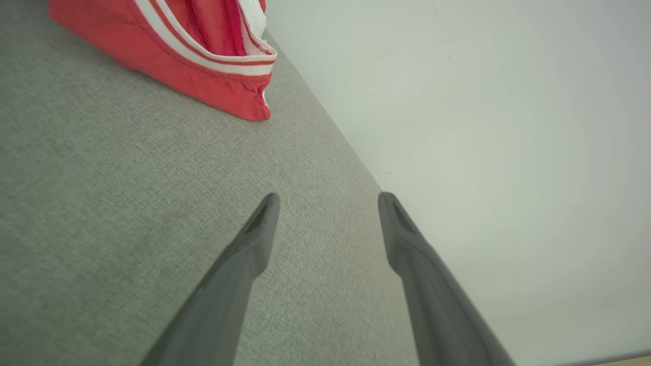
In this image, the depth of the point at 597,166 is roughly 572 mm.
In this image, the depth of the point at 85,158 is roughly 130 mm.
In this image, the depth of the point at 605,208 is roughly 624 mm.
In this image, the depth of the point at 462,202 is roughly 695 mm.
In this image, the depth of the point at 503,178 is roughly 638 mm.
